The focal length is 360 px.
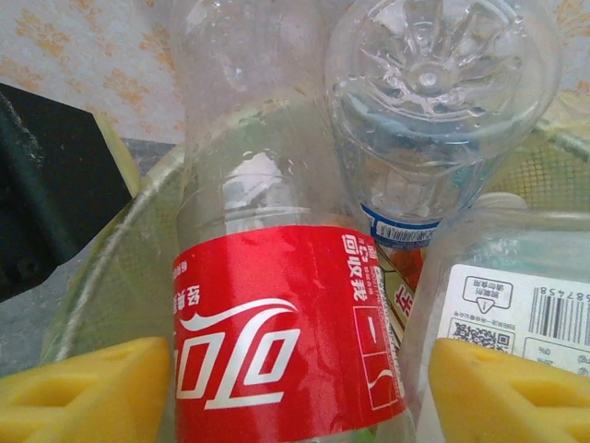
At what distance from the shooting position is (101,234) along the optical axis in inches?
5.63

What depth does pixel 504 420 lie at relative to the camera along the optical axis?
6.1cm

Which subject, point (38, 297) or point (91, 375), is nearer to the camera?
point (91, 375)

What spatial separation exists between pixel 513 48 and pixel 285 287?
106mm

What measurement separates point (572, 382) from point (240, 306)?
0.220 feet

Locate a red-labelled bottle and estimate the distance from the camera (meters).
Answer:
(277,314), 0.080 meters

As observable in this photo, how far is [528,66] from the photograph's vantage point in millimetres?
115

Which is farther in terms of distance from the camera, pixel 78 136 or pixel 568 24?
pixel 568 24

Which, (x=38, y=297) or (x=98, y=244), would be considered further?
(x=38, y=297)

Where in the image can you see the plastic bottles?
(433, 120)

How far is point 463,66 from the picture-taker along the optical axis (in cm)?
11.6

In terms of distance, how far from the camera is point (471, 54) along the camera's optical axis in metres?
0.116

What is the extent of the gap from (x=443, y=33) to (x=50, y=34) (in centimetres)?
43.8

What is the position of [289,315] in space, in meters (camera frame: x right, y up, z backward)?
(-0.002, -0.022, -0.081)

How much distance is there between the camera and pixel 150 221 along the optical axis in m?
0.154

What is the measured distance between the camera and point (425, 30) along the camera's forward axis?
0.118 metres

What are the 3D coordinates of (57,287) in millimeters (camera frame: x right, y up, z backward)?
(-285, -82, -422)

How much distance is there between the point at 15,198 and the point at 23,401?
2.92 inches

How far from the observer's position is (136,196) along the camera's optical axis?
15.1cm
